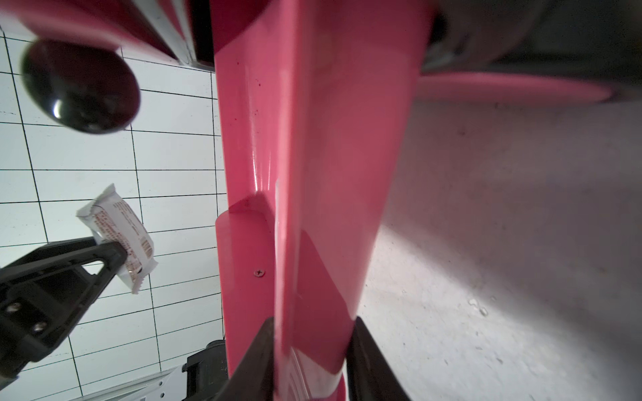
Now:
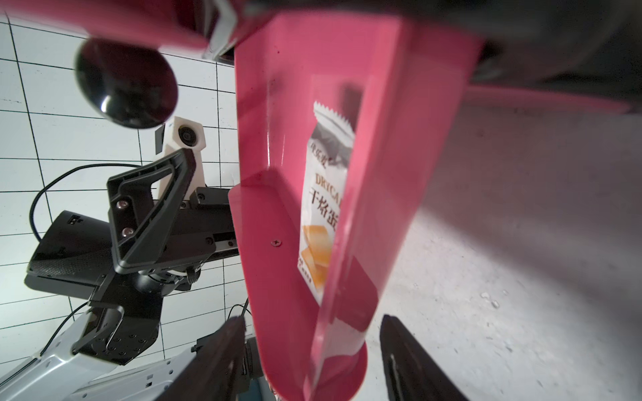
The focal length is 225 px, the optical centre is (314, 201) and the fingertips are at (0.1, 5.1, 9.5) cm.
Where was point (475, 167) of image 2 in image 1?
[458, 168]
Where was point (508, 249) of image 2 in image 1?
[493, 252]
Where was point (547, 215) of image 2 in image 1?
[531, 216]
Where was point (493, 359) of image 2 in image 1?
[484, 371]
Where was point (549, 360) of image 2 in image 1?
[541, 372]
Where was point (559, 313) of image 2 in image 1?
[549, 321]
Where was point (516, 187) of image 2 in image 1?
[499, 187]
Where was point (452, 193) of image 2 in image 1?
[436, 196]
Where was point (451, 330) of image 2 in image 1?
[440, 340]
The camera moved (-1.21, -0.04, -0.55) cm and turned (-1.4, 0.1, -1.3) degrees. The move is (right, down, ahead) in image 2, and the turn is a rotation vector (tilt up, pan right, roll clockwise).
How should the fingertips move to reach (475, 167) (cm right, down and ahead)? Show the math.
Same point in image 1: (458, 168)
Lens distortion: small
Corrected for the turn = (458, 168) rotated by (1.4, -0.1, 1.3) degrees = (459, 166)
Shift in x = 459 − 475 = -16 px
Pixels from centre = 459 − 314 = 145 px
Depth = (focal length × move right − pixels from centre × move ahead) ÷ shift = (225 × (-1.21) − 145 × (-0.55)) ÷ (-16) = (-272.25 − (-79.75)) ÷ (-16) = -192.5 ÷ (-16) = 12.0 cm
Right of the camera = (x − centre x) × depth ÷ focal length = (475 − 314) × 12.0 ÷ 225 = 8.6 cm
Down from the camera = (y − centre y) × depth ÷ focal length = (167 − 201) × 12.0 ÷ 225 = -1.8 cm
From the fingertips = (right, down, depth) − fingertips = (8.6, -1.8, 12.0) − (0.1, 5.1, 9.5) = (8.5, -6.9, 2.5) cm
If I closed now, would that point be between the fingertips? no
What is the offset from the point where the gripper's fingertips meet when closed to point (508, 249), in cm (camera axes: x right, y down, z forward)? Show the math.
Same point in image 1: (493, 252)
Lens distortion: small
Corrected for the turn = (493, 252) rotated by (1.4, -0.1, 1.3) degrees = (490, 250)
Shift in x = 490 − 508 = -18 px
Pixels from centre = 490 − 314 = 176 px
Depth = (focal length × move right − pixels from centre × move ahead) ÷ shift = (225 × (-1.21) − 176 × (-0.55)) ÷ (-18) = (-272.25 − (-96.8)) ÷ (-18) = -175.45 ÷ (-18) = 9.7 cm
Right of the camera ≈ 8.4 cm
Down from the camera ≈ 1.9 cm
From the fingertips = (right, down, depth) − fingertips = (8.4, 1.9, 9.7) − (0.1, 5.1, 9.5) = (8.3, -3.2, 0.2) cm
If I closed now, would that point be between the fingertips? no
